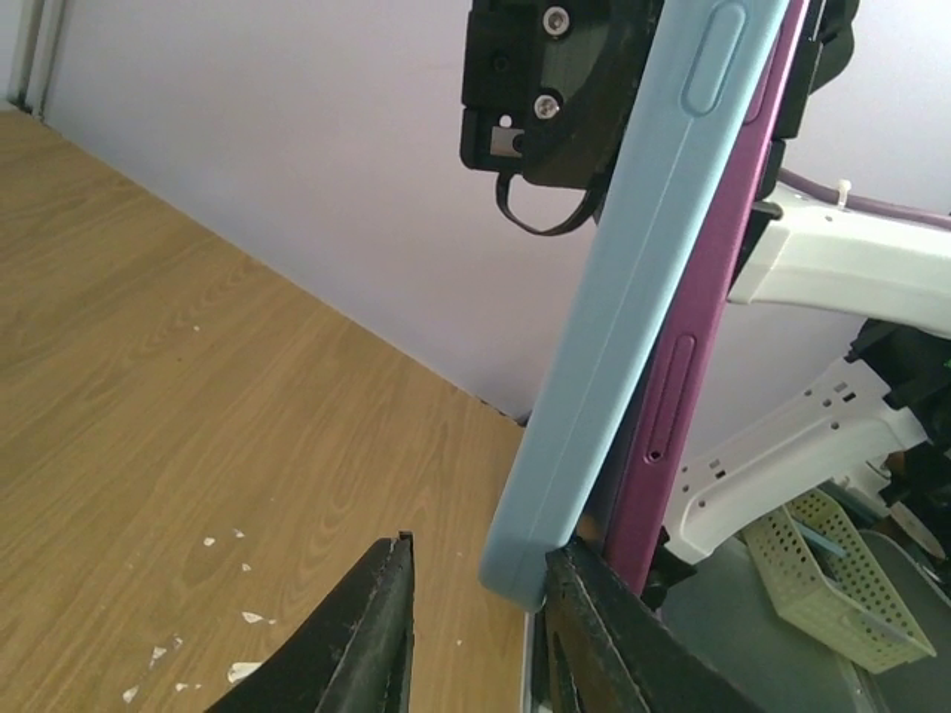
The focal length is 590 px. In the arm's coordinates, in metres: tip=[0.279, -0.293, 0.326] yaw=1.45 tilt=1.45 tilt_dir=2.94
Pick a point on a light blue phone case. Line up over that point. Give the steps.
Light blue phone case: at (711, 45)
Going straight down, the gripper lands at: (477, 571)
Gap right in the image ≈ -0.018 m (measured in the arm's xy plane; from this camera angle, the point appears right of the landing spot)
Gap up in the image ≈ 0.012 m
Image right, in the arm's axes = (cos(yaw), sin(yaw)) = (cos(1.45), sin(1.45)) = (0.121, 0.993)
Image up, in the arm's axes = (-sin(yaw), cos(yaw)) = (-0.993, 0.121)
Move = gap right * image right + gap up * image up = -0.018 * (0.121, 0.993) + 0.012 * (-0.993, 0.121) = (-0.014, -0.016) m
Goal = tip + move = (0.279, -0.293) + (-0.014, -0.016) = (0.265, -0.309) m
Length of the move = sqrt((-0.014)^2 + (-0.016)^2) = 0.021 m
Lined up before the move (within 0.02 m)? 0.021 >= 0.02, so no
